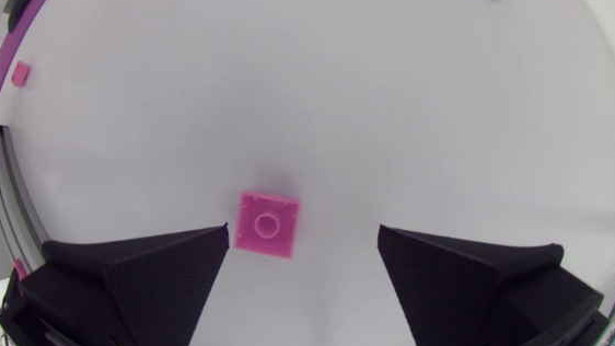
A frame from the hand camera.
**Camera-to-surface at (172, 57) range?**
~0.149 metres

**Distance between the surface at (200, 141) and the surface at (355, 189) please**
~0.101 metres

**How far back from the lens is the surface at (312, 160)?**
~0.148 metres

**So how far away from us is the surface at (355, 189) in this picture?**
~0.148 metres

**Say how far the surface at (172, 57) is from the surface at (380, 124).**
~0.154 metres

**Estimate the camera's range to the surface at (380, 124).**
~0.148 metres

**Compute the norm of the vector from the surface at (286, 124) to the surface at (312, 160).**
~0.027 metres

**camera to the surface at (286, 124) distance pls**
~0.148 metres

